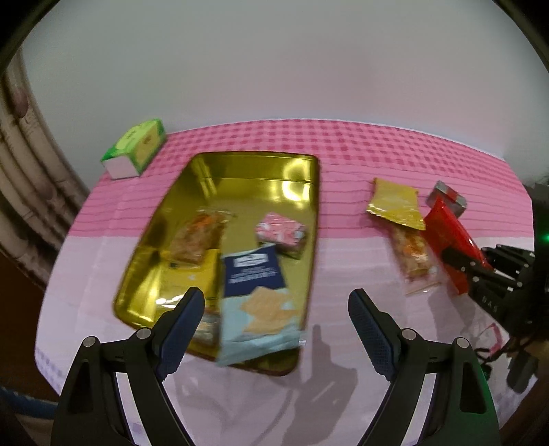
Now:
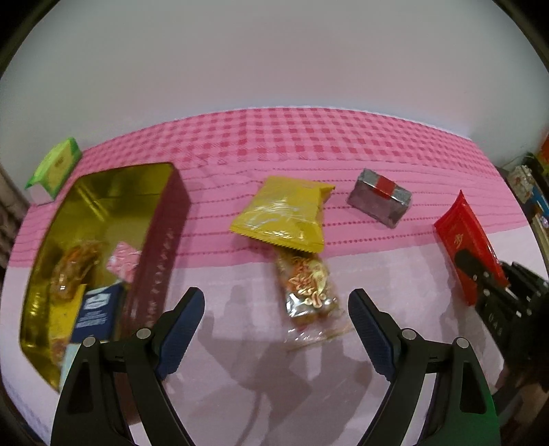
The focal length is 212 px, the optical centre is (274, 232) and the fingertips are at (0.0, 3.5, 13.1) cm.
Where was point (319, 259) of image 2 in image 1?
[420, 235]
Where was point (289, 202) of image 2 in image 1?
[400, 197]
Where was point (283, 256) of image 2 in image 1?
[400, 231]
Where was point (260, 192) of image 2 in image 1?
[379, 188]
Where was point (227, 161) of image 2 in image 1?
[337, 162]
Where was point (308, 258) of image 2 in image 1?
[414, 234]
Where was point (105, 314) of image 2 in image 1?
[271, 268]
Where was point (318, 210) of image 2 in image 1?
[418, 204]
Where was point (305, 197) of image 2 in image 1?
[408, 194]
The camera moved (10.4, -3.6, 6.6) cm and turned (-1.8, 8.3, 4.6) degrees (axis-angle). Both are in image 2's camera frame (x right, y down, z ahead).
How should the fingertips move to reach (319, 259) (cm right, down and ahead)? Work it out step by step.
Match in image 1: (420, 235)
Lens distortion: too large to triangulate
Depth by eye ≈ 16.1 cm
Right of the camera = (x - centre x) * depth / focal length = (319 - 274) * 16.1 / 212 = 3.4 cm
Down from the camera = (y - centre y) * depth / focal length = (259 - 232) * 16.1 / 212 = 2.1 cm
Offset = (right, down, depth) - fingertips = (3.4, 2.1, 16.1) - (0.0, 3.5, 13.1) = (3.4, -1.4, 3.0) cm
Between the fingers? no
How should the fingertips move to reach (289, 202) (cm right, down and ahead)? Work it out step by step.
Match in image 1: (400, 197)
Lens distortion: too large to triangulate
Depth by eye ≈ 17.7 cm
Right of the camera = (x - centre x) * depth / focal length = (289 - 274) * 17.7 / 212 = 1.3 cm
Down from the camera = (y - centre y) * depth / focal length = (202 - 232) * 17.7 / 212 = -2.5 cm
Offset = (right, down, depth) - fingertips = (1.3, -2.5, 17.7) - (0.0, 3.5, 13.1) = (1.3, -6.0, 4.6) cm
Between the fingers? no
